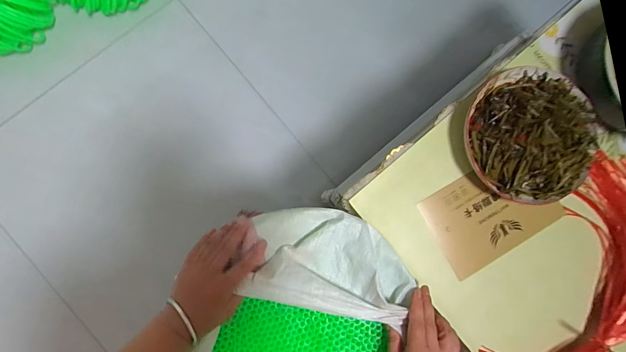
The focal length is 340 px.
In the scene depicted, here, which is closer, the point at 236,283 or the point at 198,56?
the point at 236,283

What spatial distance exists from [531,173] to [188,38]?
0.993 metres

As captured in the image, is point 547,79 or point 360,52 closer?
point 547,79

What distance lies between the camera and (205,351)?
1.462ft

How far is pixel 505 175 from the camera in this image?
0.503 metres

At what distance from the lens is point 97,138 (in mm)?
1025

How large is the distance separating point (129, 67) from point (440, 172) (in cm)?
96.8

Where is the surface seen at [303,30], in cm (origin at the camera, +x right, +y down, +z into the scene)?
(-3.1, -46.2, 106.3)

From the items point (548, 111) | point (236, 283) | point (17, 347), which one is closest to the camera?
point (236, 283)

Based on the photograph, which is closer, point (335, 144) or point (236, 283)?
point (236, 283)

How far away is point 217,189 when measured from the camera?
1062 millimetres

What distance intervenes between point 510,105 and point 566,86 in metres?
0.083

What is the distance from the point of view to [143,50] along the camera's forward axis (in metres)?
1.030

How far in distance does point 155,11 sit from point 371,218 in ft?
3.094

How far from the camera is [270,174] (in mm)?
1061

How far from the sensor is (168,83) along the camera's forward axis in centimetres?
105.1

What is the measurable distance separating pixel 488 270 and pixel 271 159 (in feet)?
2.184

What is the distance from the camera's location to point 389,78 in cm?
97.5

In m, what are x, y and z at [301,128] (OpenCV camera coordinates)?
(-0.036, -0.151, 1.070)

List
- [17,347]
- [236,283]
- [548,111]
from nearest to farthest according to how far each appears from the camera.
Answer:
[236,283]
[548,111]
[17,347]

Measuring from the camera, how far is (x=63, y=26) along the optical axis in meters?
1.003

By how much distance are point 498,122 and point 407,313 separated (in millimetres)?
321

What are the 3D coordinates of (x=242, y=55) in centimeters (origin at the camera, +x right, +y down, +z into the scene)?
(-22.4, -38.4, 107.2)
